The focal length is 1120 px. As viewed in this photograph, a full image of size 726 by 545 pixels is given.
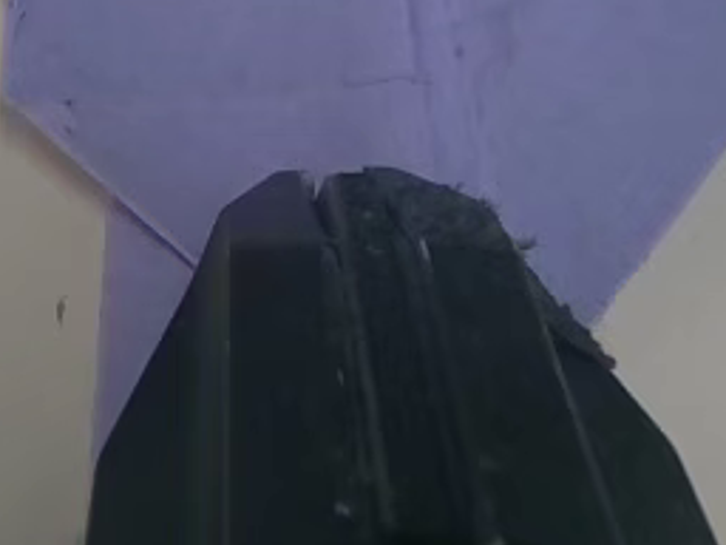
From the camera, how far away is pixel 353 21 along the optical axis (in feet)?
0.354

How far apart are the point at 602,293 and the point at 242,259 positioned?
0.139 feet

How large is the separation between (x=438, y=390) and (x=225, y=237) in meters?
0.020

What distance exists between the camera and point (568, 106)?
0.105 metres

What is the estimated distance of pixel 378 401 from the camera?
64mm

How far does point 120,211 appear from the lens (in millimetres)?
102

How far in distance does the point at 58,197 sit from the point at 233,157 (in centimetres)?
1.7

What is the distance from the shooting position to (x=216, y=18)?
0.107 meters

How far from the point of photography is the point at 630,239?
4.09 inches

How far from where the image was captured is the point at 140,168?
0.101m

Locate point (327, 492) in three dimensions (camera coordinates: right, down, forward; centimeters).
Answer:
(-0.2, 1.1, 6.0)

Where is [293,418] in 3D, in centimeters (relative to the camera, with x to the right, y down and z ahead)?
(-0.4, 0.8, 6.3)

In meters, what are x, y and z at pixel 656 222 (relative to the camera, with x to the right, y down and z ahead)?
(0.026, -0.005, 0.104)

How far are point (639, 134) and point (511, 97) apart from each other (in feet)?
0.040

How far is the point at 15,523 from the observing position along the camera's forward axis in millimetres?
97

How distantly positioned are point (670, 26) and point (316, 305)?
0.057 meters

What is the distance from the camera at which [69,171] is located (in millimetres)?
104
